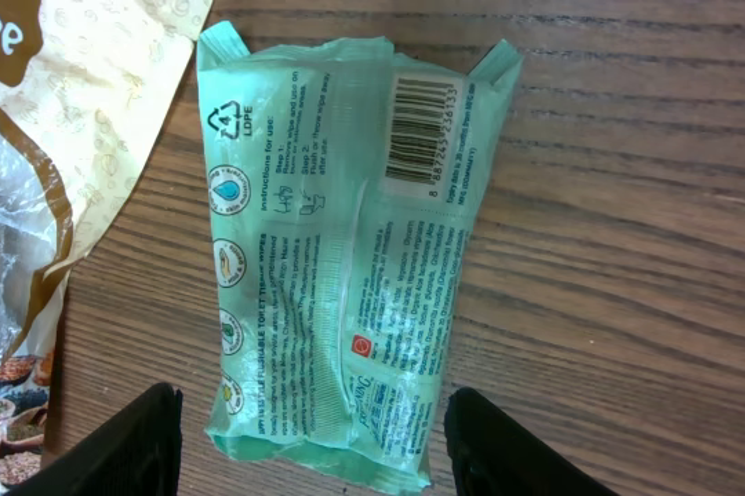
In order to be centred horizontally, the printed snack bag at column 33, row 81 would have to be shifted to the right.
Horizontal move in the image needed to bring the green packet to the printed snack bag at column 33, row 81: left.
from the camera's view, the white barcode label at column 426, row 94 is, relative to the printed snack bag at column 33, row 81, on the right.
